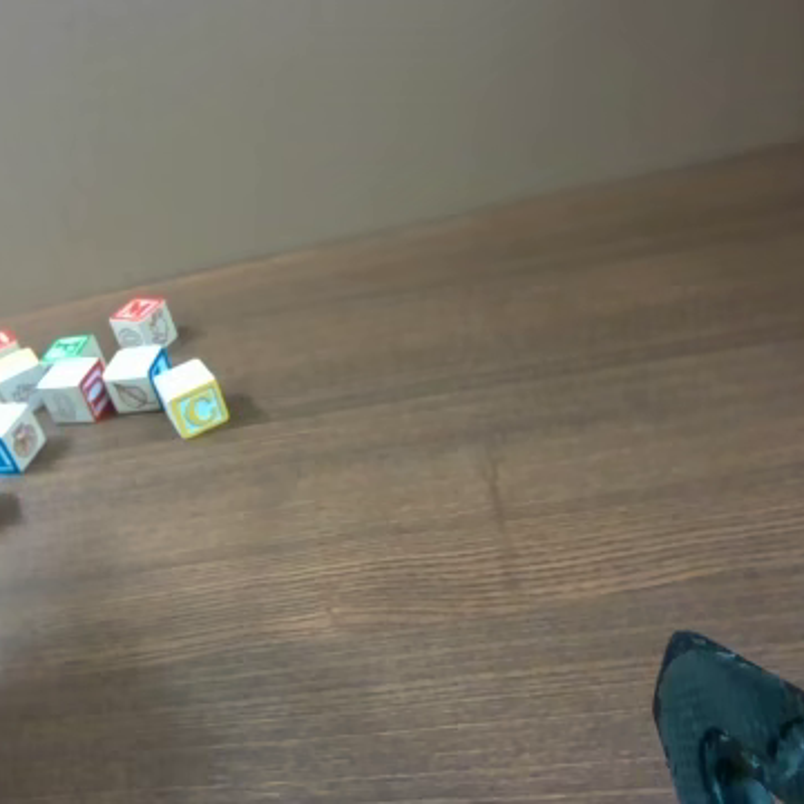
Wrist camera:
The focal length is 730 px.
How far is the pale cube at (5, 436) beyond where the jaws currently end, along the gripper axis?
A. 571 mm
B. 294 mm
C. 151 mm
Answer:
B. 294 mm
How far should the hand move laterally to line up with the pale cube at (5, 436)?
A. left 175 mm
B. right 175 mm
Answer:
A. left 175 mm
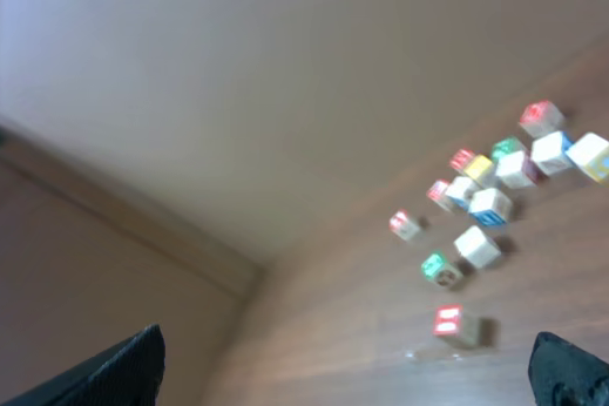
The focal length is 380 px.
How far is the pale cube at (550, 157) beyond where the jaws currently end, along the gripper axis?
A. 215 mm
B. 312 mm
Answer:
B. 312 mm
How far should the hand move laterally to line up with the pale cube at (550, 157)?
A. right 210 mm
B. left 210 mm
Answer:
A. right 210 mm
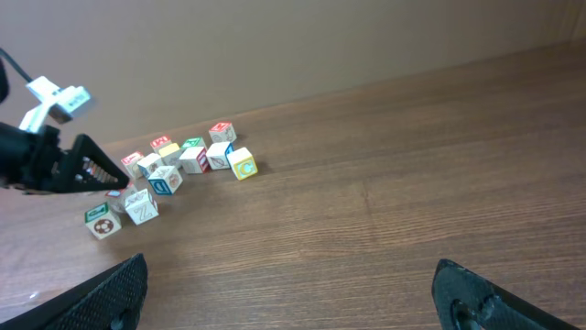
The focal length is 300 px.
How far is the pale cube at (141, 206) beyond where the jaws currently end, along the gripper axis?
A. 500 mm
B. 244 mm
C. 2110 mm
D. 1027 mm
Answer:
B. 244 mm
How far should the hand move laterally to line up with the pale cube at (141, 206)?
A. right 189 mm
B. left 189 mm
Answer:
B. left 189 mm
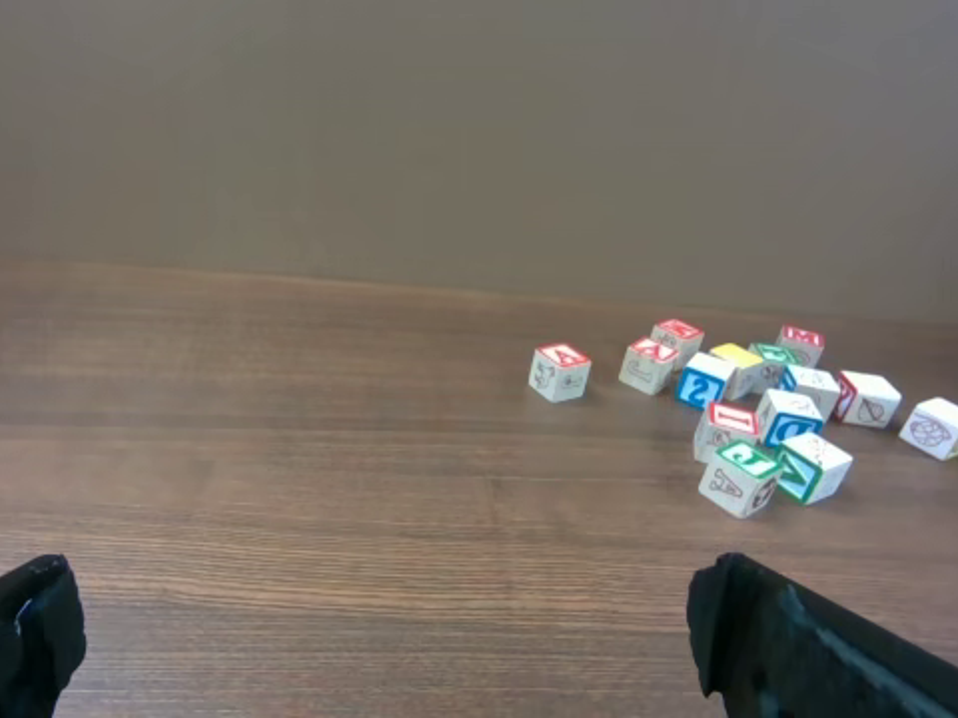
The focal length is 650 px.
How far is the pale cube at (815, 459) beyond where the jaws currently end, along the gripper axis?
A. 247 mm
B. 126 mm
C. 944 mm
D. 483 mm
Answer:
A. 247 mm
How far should the hand move laterally to line up with the pale cube at (815, 459)?
A. right 249 mm
B. left 249 mm
Answer:
A. right 249 mm
